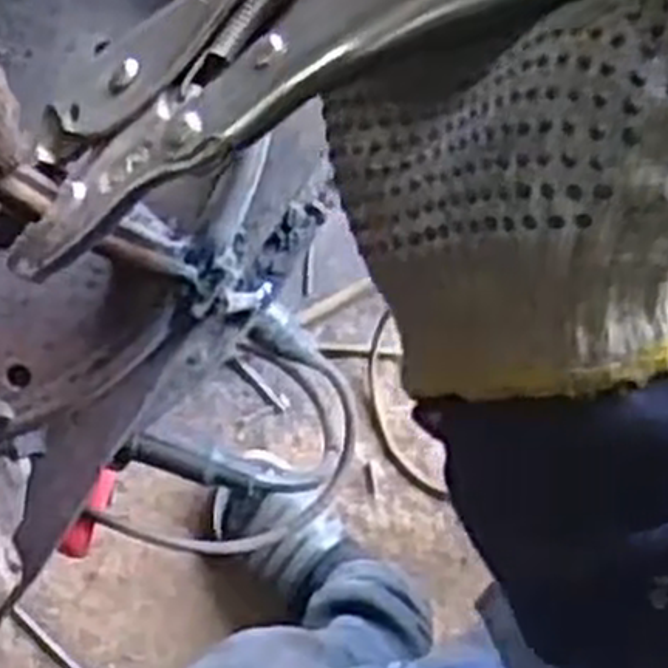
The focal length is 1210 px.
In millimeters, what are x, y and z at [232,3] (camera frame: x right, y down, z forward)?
(-22, -73, 264)

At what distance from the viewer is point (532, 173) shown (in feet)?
0.67

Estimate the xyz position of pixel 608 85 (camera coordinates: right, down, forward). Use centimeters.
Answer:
(4.4, -4.0, 19.4)

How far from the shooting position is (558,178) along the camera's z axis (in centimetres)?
20.1

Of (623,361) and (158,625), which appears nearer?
(623,361)

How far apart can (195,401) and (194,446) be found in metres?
0.03

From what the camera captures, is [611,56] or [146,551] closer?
[611,56]

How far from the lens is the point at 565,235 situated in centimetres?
20.5

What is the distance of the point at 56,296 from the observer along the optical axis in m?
0.35

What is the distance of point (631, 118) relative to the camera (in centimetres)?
19.2

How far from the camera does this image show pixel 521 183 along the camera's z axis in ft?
0.67

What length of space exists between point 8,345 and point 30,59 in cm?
8.5

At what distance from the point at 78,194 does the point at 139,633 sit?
3.274 ft

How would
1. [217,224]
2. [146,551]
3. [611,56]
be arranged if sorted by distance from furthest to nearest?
[146,551] → [217,224] → [611,56]

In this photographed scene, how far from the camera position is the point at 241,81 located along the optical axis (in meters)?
0.25

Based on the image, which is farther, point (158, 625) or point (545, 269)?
point (158, 625)

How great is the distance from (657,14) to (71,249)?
0.14 m

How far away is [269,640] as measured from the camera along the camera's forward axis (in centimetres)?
75.4

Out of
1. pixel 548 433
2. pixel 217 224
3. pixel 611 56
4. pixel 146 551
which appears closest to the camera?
pixel 611 56

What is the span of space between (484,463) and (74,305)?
152 mm

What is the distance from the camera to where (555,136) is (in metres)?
0.20

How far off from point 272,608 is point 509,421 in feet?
3.28

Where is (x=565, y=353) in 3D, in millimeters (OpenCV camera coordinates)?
(41, 3, 216)
